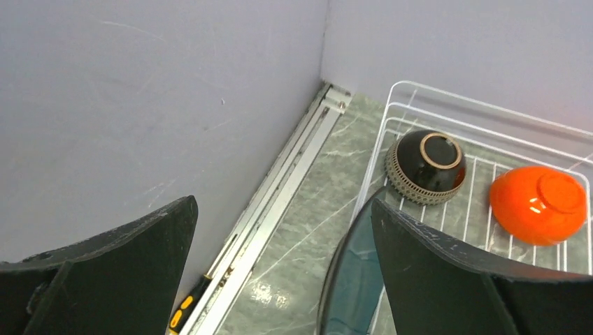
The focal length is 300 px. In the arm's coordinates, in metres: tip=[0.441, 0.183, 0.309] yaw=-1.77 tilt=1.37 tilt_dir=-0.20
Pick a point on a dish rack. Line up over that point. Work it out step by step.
Dish rack: at (423, 107)
Spot straight below the gripper: (289, 282)
Offset right in the picture ~ 0.208 m
Offset up in the picture ~ 0.257 m
Picture right, in the arm's axes = (cos(yaw), sin(yaw)) = (cos(-1.77), sin(-1.77)) = (-0.198, -0.980)
Picture up, in the arm's axes = (-sin(yaw), cos(yaw)) = (0.980, -0.198)
Move = offset right * picture right + offset up * picture up = 0.208 * (-0.198, -0.980) + 0.257 * (0.980, -0.198) = (0.211, -0.255) m
New position = tip + move = (0.441, 0.183) + (0.211, -0.255) = (0.652, -0.072) m
Length of the move = sqrt(0.211**2 + (-0.255)**2) = 0.331 m
Lined up before moving (within 0.02 m)? 0.331 >= 0.02, so no
